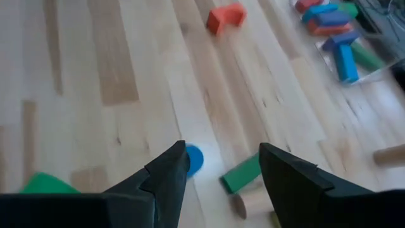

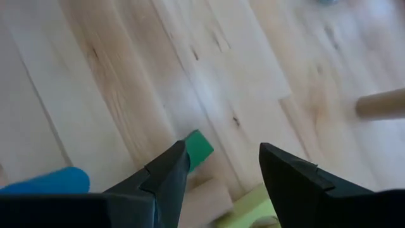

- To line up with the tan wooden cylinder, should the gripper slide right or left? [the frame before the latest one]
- right
